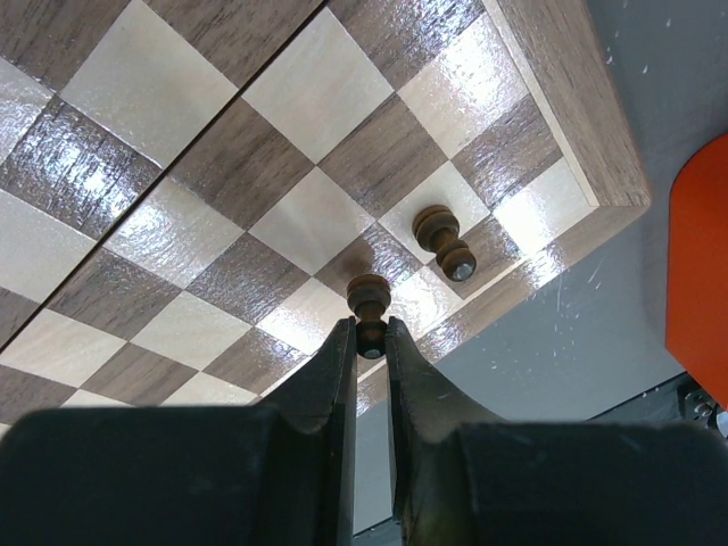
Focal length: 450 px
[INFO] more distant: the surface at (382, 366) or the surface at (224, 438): The surface at (382, 366).
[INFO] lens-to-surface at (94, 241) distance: 5.1 inches.
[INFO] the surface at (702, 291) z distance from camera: 9.0 inches.
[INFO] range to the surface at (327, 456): 2.6 inches.
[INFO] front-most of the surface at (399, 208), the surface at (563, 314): The surface at (399, 208).
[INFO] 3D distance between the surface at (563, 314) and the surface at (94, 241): 9.1 inches.
